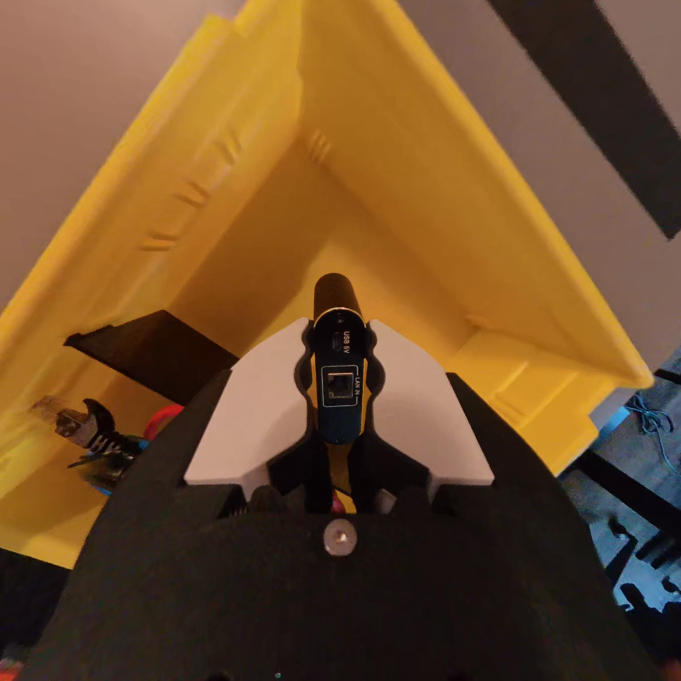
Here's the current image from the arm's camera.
distance from camera to the surface at (622, 394) = 10.9 inches
distance from camera to the surface at (576, 467) = 48.5 inches
distance from camera to the surface at (345, 336) = 4.8 inches
